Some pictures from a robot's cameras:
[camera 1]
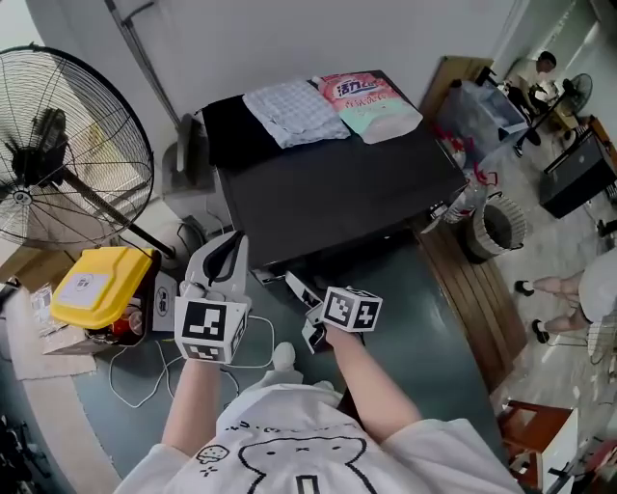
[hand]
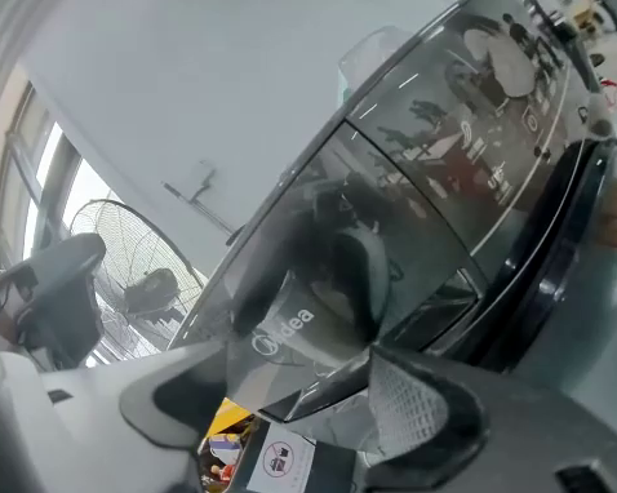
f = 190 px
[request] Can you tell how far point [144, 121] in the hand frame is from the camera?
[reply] 26.0 in
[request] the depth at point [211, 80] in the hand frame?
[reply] 25.7 in
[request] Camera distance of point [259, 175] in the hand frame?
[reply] 30.1 in
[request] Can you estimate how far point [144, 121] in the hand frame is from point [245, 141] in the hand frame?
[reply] 21.0 in
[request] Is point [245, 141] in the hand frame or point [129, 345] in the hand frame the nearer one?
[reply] point [245, 141] in the hand frame
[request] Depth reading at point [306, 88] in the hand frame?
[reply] 27.5 in
